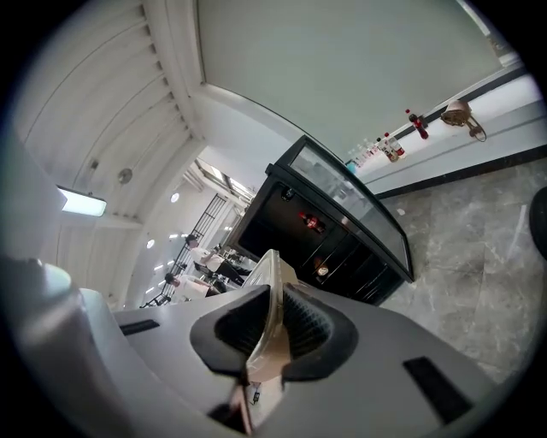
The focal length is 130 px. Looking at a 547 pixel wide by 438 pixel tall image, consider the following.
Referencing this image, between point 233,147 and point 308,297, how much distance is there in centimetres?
262.8

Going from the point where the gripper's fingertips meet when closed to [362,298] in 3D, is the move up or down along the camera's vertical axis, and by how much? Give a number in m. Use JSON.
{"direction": "down", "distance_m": 0.540}

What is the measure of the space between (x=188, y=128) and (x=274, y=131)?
2.060 metres

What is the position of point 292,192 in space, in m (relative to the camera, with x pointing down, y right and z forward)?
(-0.117, 0.071, 0.545)

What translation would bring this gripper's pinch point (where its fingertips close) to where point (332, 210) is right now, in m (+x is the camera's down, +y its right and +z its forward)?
(-0.089, 0.226, 0.376)

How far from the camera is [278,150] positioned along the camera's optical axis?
164.5cm

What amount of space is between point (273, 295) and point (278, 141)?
5.740 ft

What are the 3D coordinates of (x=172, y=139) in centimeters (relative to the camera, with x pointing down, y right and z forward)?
(-154.3, -197.5, 182.7)

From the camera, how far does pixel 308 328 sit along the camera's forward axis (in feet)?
0.228

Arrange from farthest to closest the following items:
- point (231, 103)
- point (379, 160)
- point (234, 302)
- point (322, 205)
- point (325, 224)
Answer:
point (231, 103) > point (379, 160) > point (325, 224) > point (322, 205) > point (234, 302)

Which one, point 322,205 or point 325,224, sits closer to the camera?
point 322,205

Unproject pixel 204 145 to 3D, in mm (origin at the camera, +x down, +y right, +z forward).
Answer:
(-1673, -1607, 2466)

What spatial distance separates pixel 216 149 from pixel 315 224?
2920 millimetres

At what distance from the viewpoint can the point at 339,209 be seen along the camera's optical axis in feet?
1.533

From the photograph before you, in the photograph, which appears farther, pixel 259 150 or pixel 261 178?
pixel 261 178

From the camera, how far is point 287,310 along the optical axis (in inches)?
3.70

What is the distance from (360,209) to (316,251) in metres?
0.369

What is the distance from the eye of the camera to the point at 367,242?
52.0 centimetres

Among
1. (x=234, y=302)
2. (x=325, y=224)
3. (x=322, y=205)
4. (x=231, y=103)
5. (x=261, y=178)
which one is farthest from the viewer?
(x=261, y=178)

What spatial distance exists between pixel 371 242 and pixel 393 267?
0.923 ft

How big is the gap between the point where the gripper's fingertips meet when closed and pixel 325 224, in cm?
65.1

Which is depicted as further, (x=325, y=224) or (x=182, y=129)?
(x=182, y=129)

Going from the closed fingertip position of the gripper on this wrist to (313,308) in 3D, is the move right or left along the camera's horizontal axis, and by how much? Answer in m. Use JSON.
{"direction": "right", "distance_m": 0.030}

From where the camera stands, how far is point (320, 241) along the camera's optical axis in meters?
0.716

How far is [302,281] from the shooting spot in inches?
25.91

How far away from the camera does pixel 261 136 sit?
1.549 m

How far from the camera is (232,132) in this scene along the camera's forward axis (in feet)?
5.758
